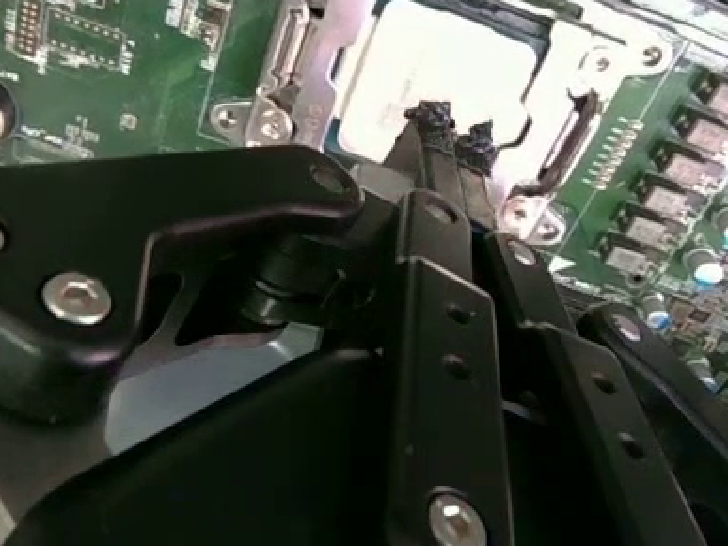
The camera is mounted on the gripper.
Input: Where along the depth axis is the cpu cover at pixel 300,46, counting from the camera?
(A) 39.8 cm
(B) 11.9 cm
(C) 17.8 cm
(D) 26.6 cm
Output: C
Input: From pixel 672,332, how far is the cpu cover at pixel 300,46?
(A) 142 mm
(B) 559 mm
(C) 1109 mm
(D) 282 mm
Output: A
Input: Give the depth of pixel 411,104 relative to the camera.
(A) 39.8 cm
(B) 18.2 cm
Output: B
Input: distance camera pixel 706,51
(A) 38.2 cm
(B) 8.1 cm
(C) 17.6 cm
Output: C
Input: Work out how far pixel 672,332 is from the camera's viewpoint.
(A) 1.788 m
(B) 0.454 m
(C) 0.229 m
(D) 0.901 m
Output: C
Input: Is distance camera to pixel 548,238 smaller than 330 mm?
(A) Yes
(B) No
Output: A
